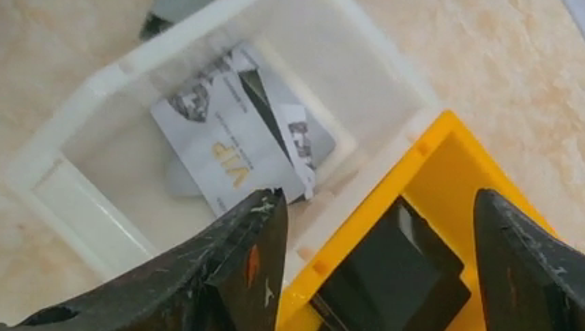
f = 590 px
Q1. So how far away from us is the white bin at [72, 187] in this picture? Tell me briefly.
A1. Estimated at 27.4 cm.

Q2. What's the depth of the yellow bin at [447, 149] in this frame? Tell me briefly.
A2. Estimated at 33.0 cm.

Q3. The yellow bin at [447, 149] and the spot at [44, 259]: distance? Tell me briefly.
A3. ~21.2 cm

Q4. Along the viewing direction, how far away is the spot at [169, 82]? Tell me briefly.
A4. Somewhere near 31.3 cm.

